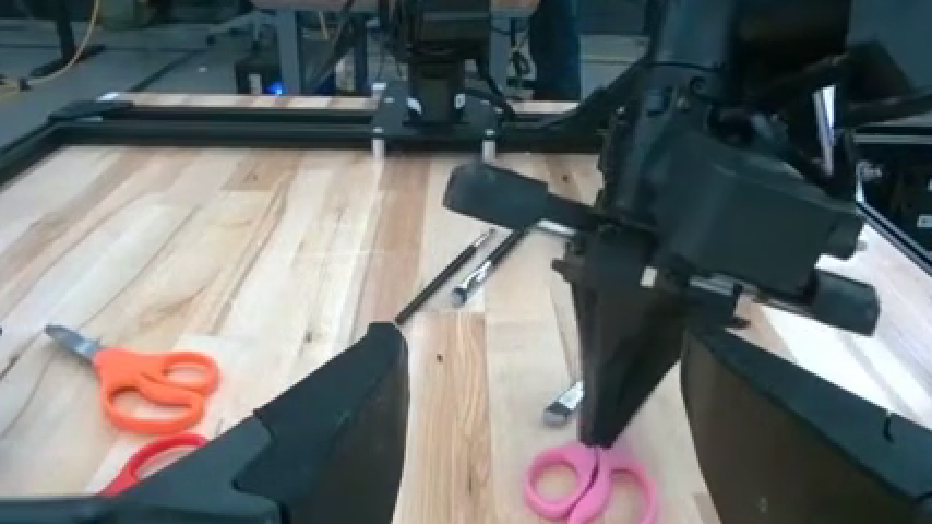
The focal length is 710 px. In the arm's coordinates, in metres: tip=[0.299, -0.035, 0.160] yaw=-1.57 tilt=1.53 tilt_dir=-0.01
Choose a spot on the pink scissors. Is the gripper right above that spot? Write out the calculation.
Pink scissors: at (592, 463)
Going straight down, the gripper lands: below the image
Error right in the image ≈ 0.041 m
Error up in the image ≈ 0.167 m
Image right, in the arm's axes = (cos(yaw), sin(yaw)) = (cos(-1.57), sin(-1.57)) = (0.001, -1.000)
Image up, in the arm's axes = (-sin(yaw), cos(yaw)) = (1.000, 0.001)
Move = error right × image right + error up × image up = 0.041 × (0.001, -1.000) + 0.167 × (1.000, 0.001) = (0.167, -0.041) m
Target = tip + move = (0.299, -0.035) + (0.167, -0.041) = (0.466, -0.076) m
Length of the move = √(0.167² + (-0.041)²) = 0.172 m
Lined up (within 0.02 m)? 0.172 ≥ 0.02, so no
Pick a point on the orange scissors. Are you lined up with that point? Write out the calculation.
Orange scissors: at (132, 370)
Going straight down, the gripper lands: below the image
Error right in the image ≈ -0.195 m
Error up in the image ≈ 0.220 m
Image right, in the arm's axes = (cos(yaw), sin(yaw)) = (cos(-1.57), sin(-1.57)) = (0.001, -1.000)
Image up, in the arm's axes = (-sin(yaw), cos(yaw)) = (1.000, 0.001)
Move = error right × image right + error up × image up = -0.195 × (0.001, -1.000) + 0.220 × (1.000, 0.001) = (0.220, 0.195) m
Target = tip + move = (0.299, -0.035) + (0.220, 0.195) = (0.519, 0.160) m
Length of the move = √(0.220² + 0.195²) = 0.294 m
Lined up (within 0.02 m)? 0.294 ≥ 0.02, so no
